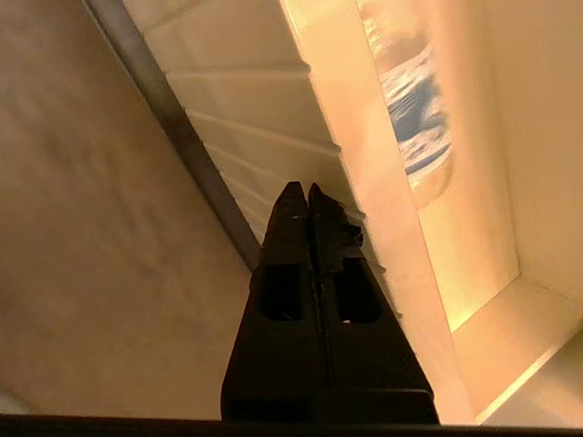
1. Camera distance of the spot at pixel [20, 381]? Reply in plain English.
That's 47.5 centimetres.
2. Tell me if the spot at pixel [77, 175] is nearer to the camera than 80 centimetres.
yes
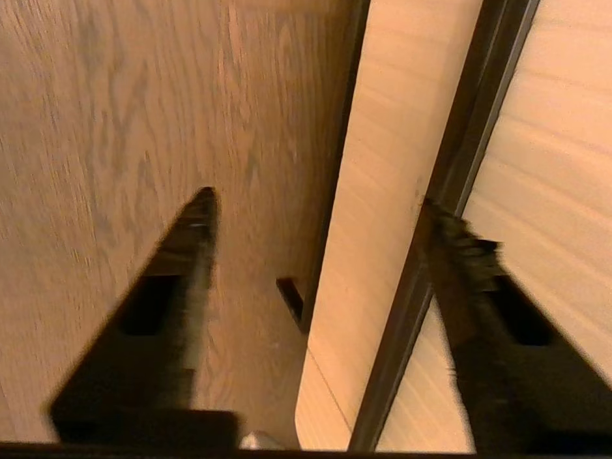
3. Camera distance of the handle bar seen at [448, 192]? Reply in plain English.
That's 24.6 centimetres.
4. Tell me if the spot at pixel [100, 39] is nearer to the camera than 80 centimetres.
yes
